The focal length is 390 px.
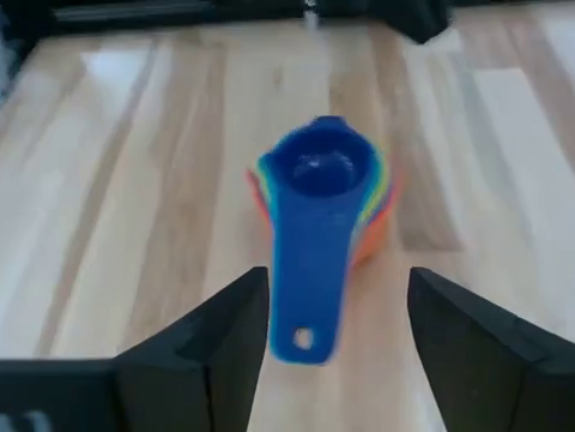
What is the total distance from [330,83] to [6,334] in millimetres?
317

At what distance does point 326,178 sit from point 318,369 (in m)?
0.108

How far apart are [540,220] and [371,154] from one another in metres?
0.140

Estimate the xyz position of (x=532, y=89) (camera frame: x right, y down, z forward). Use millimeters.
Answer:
(215, -111, 330)

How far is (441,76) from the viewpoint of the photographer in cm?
35.4

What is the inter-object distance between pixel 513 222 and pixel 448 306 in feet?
0.716

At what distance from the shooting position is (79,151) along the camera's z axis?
0.347 metres

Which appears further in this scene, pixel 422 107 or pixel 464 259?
pixel 422 107

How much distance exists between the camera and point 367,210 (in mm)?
200

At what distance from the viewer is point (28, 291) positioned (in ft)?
0.898

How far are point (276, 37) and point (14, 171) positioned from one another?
0.279 meters

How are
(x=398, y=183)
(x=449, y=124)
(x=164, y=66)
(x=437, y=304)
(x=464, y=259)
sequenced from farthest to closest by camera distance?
(x=164, y=66) > (x=449, y=124) > (x=398, y=183) > (x=464, y=259) > (x=437, y=304)

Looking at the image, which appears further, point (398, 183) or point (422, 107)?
point (422, 107)

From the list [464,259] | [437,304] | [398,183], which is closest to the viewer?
[437,304]

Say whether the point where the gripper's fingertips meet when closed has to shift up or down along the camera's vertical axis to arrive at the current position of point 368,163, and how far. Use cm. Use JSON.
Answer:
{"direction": "up", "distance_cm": 4.8}

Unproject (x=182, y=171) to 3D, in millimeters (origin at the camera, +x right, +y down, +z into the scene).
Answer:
(-85, -36, 321)

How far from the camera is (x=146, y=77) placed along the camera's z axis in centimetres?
40.1

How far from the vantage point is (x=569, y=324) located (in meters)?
0.217

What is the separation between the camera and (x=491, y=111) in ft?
1.054

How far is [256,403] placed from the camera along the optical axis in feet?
0.706

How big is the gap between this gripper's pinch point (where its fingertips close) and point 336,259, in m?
0.075

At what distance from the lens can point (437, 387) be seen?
85 millimetres

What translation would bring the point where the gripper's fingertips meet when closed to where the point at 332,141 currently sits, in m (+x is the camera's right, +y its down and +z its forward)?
(0.010, -0.062, 0.112)

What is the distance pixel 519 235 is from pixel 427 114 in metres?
0.130

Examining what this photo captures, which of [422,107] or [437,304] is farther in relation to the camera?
[422,107]

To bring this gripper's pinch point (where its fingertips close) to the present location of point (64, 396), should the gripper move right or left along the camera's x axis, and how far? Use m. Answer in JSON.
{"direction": "left", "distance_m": 0.035}

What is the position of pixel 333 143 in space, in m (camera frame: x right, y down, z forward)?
(0.026, -0.041, 0.220)
